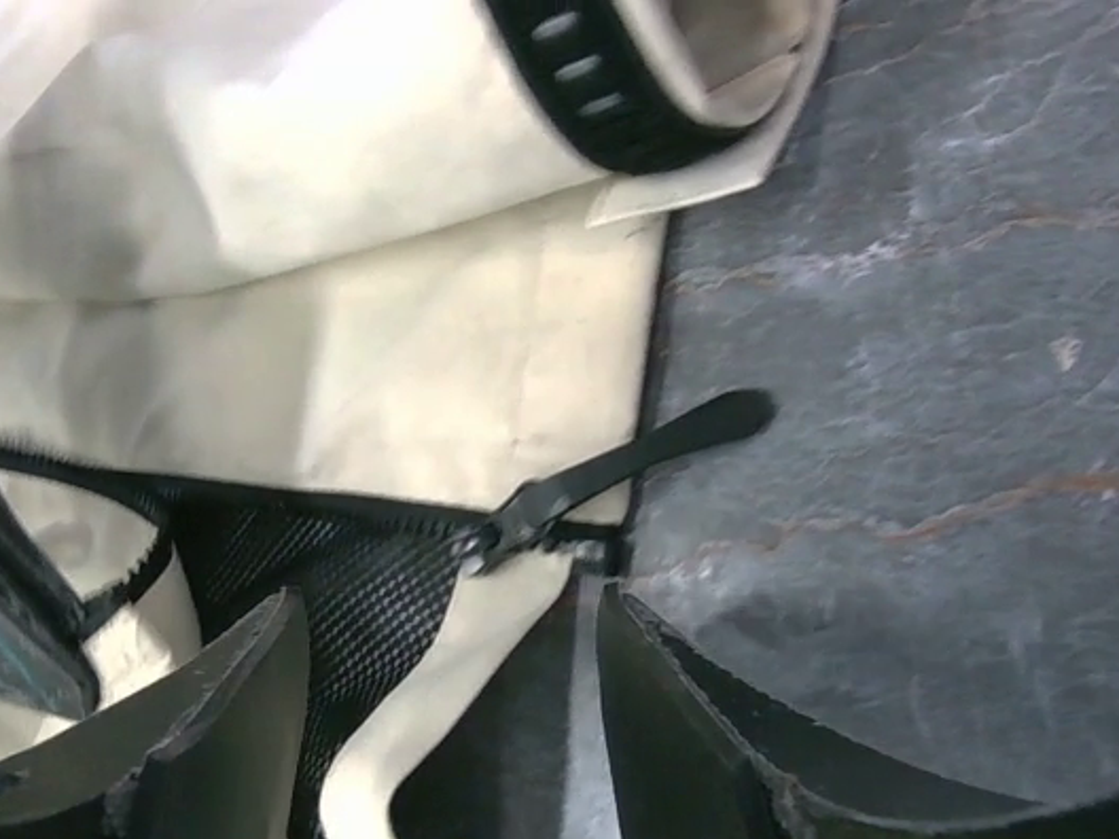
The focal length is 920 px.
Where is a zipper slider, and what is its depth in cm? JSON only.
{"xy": [732, 416], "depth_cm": 16.4}
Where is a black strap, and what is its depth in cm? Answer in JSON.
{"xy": [613, 113], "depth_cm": 12.8}
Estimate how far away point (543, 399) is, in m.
0.184
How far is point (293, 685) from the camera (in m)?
0.138
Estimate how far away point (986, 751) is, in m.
0.138
